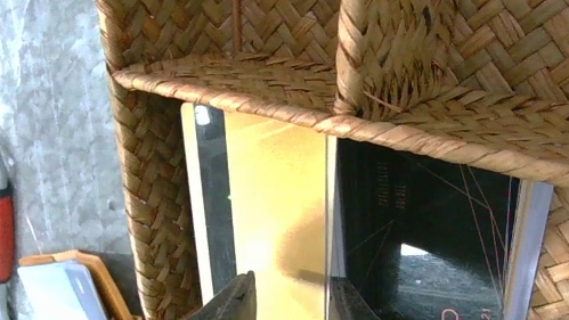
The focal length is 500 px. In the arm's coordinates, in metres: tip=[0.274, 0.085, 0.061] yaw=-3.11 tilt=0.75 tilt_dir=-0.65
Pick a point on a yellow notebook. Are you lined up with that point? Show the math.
Yellow notebook: pixel (255, 156)
Spot straight below the gripper: (307, 273)
Offset right in the image ~ -0.018 m
Offset up in the image ~ 0.035 m
Image right, in the arm's axes = (cos(yaw), sin(yaw)) = (cos(-3.11), sin(-3.11)) = (-1.000, -0.032)
Image up, in the arm's axes = (-sin(yaw), cos(yaw)) = (0.032, -1.000)
Move = offset right * image right + offset up * image up = -0.018 * (-1.000, -0.032) + 0.035 * (0.032, -1.000) = (0.019, -0.034) m
New position = tip + move = (0.274, 0.085) + (0.019, -0.034) = (0.293, 0.051) m
Distance to move = sqrt(0.019**2 + (-0.034)**2) = 0.039 m
Lined up (within 0.02 m)? 0.039 >= 0.02, so no
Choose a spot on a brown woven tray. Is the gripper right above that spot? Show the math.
Brown woven tray: pixel (568, 68)
Spot straight below the gripper: (307, 273)
Offset right in the image ~ 0.056 m
Offset up in the image ~ 0.061 m
Image right, in the arm's axes = (cos(yaw), sin(yaw)) = (cos(-3.11), sin(-3.11)) = (-1.000, -0.032)
Image up, in the arm's axes = (-sin(yaw), cos(yaw)) = (0.032, -1.000)
Move = offset right * image right + offset up * image up = 0.056 * (-1.000, -0.032) + 0.061 * (0.032, -1.000) = (-0.054, -0.063) m
New position = tip + move = (0.274, 0.085) + (-0.054, -0.063) = (0.220, 0.022) m
Distance to move = sqrt((-0.054)**2 + (-0.063)**2) = 0.083 m
Lined up (within 0.02 m)? 0.083 >= 0.02, so no
